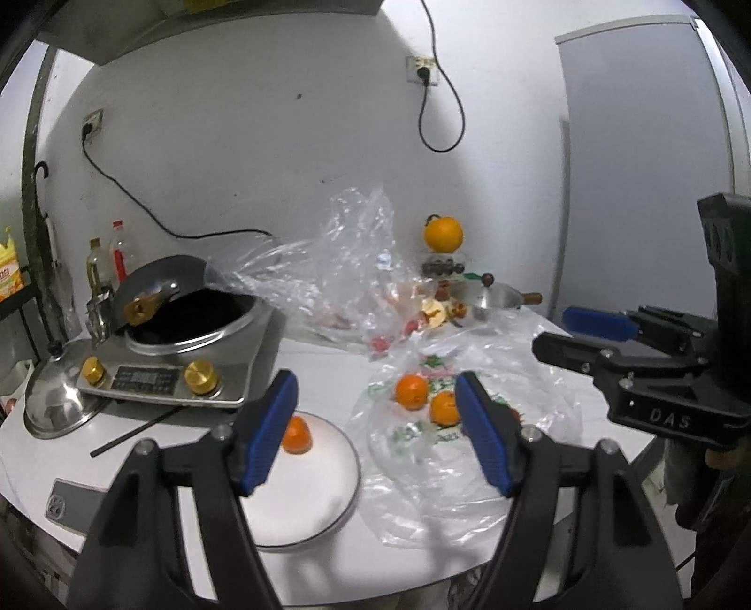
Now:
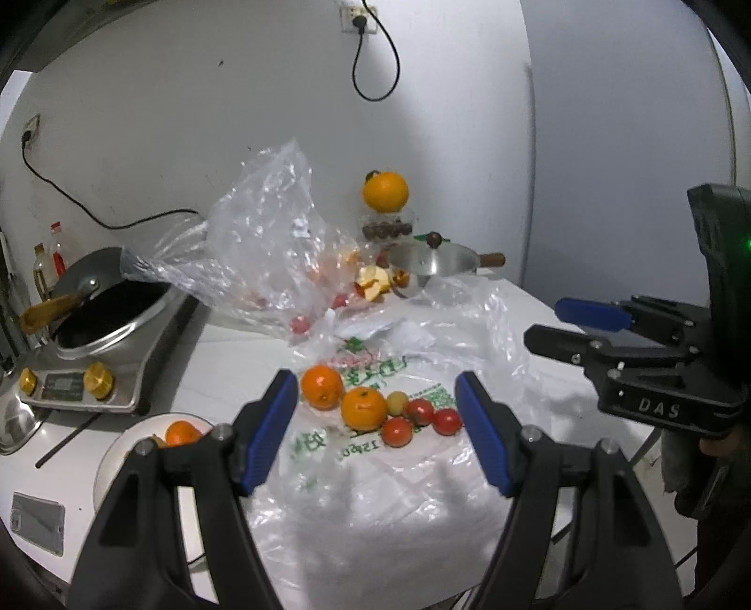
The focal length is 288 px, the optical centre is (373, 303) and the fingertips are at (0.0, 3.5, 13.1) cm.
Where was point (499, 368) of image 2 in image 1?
[544, 382]
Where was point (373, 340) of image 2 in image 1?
[449, 357]
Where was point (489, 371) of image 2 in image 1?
[536, 384]
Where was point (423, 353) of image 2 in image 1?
[485, 369]
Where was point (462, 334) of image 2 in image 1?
[515, 356]
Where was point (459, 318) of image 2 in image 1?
[514, 343]
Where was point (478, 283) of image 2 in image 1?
[530, 316]
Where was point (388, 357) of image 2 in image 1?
[460, 371]
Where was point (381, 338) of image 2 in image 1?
[455, 356]
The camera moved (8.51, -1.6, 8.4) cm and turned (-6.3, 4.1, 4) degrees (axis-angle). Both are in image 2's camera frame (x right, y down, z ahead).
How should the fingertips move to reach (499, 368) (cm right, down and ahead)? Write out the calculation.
Same point in image 1: (544, 382)
Lens distortion: too large to triangulate
Depth by eye ≈ 29.0 cm
Right of the camera ≈ 13.9 cm
Down from the camera ≈ 7.2 cm
Offset = (right, down, depth) - fingertips = (13.9, 7.2, 29.0) - (0.0, 3.5, 13.1) = (13.9, 3.7, 15.9) cm
Between the fingers? no
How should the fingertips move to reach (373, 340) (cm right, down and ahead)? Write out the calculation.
Same point in image 1: (449, 357)
Lens distortion: small
Without the rotation = (449, 357) rotated by (6.3, -4.1, -4) degrees = (429, 320)
Disparity in x = 429 - 373 = 56 px
Pixels from centre = 429 - 373 = 56 px
Depth = (focal length · move right - pixels from centre · move ahead) / disparity = (288 · 8.51 - 56 · 8.4) / 56 = (2450.88 - 470.4) / 56 = 1980.48 / 56 = 35.4 cm
Right of the camera = (x - centre x) · depth / focal length = (373 - 373) · 35.4 / 288 = 0.0 cm
Down from the camera = (y - centre y) · depth / focal length = (340 - 303) · 35.4 / 288 = 4.5 cm
Offset = (right, down, depth) - fingertips = (0.0, 4.5, 35.4) - (0.0, 3.5, 13.1) = (0.0, 1.0, 22.3) cm
Between the fingers? no
